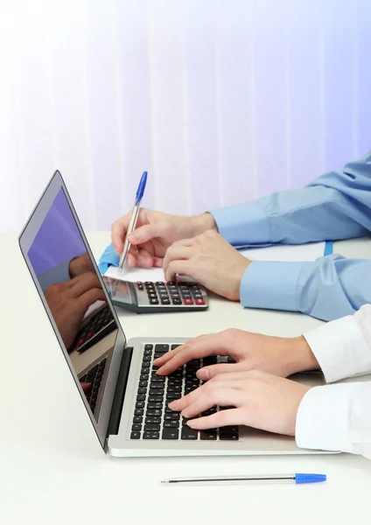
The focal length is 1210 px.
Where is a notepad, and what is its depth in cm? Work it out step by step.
Location: (248, 253)
Endpoints: (104, 274), (325, 248)
Span in pixels = √((325 - 104)² + (274 - 248)²) = 223 px
True span ≈ 29.9 cm
Depth = focal length × true span / span in pixels = 1210 × 29.9 / 223 = 162.2 cm
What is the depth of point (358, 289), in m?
1.409
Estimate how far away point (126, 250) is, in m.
1.576
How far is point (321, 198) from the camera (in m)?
1.690
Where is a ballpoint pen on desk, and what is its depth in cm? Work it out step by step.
Location: (248, 479)
Endpoints: (161, 482), (325, 477)
Span in pixels = √((325 - 161)² + (482 - 477)²) = 164 px
True span ≈ 14.5 cm
Depth = focal length × true span / span in pixels = 1210 × 14.5 / 164 = 107.0 cm
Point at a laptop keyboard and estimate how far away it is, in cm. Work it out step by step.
Location: (165, 393)
Endpoints: (144, 346), (195, 440)
Span in pixels = √((195 - 144)² + (440 - 346)²) = 107 px
True span ≈ 10.4 cm
Depth = focal length × true span / span in pixels = 1210 × 10.4 / 107 = 117.6 cm
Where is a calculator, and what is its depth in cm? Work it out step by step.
Location: (157, 296)
Endpoints: (108, 291), (207, 299)
Span in pixels = √((207 - 108)² + (299 - 291)²) = 99 px
True span ≈ 12.1 cm
Depth = focal length × true span / span in pixels = 1210 × 12.1 / 99 = 147.9 cm
